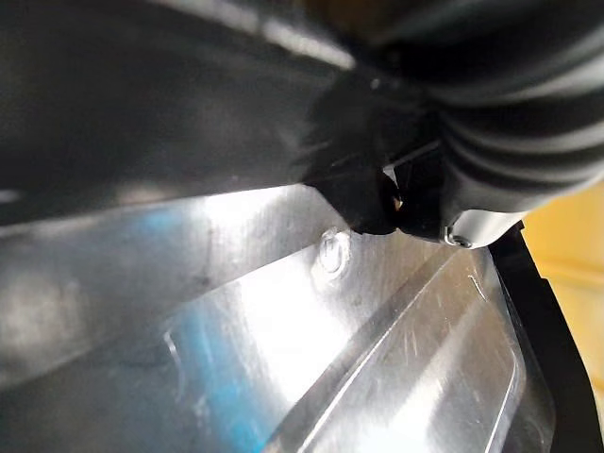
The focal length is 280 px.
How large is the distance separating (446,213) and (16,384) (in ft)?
0.36

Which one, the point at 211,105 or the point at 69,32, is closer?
the point at 69,32

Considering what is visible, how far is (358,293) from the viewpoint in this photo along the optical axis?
0.382ft

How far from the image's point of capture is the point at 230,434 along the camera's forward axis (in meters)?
0.07

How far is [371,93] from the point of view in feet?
0.20

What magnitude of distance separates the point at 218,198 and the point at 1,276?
44 mm

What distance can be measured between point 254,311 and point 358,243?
0.05 meters

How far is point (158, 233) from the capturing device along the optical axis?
0.07 m

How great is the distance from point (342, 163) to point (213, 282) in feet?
0.18

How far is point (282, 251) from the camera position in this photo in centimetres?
8.9

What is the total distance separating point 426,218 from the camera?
0.12m

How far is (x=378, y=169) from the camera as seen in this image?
0.12 m

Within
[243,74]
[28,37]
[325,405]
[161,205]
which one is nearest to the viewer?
[28,37]

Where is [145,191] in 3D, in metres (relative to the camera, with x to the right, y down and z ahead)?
(-0.035, -0.010, 0.061)

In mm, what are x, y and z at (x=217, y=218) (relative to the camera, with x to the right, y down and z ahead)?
(-25, -5, 75)

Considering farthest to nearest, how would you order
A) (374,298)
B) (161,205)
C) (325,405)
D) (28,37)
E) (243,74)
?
(374,298), (325,405), (161,205), (243,74), (28,37)

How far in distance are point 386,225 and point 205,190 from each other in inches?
3.31

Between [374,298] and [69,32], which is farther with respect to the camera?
[374,298]

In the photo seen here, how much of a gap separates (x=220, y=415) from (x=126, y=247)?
0.04 metres

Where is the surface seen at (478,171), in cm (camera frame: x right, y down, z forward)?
(4.2, -1.6, 7.2)

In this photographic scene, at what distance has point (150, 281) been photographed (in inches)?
2.53

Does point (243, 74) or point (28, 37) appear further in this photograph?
point (243, 74)

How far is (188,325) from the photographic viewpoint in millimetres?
69
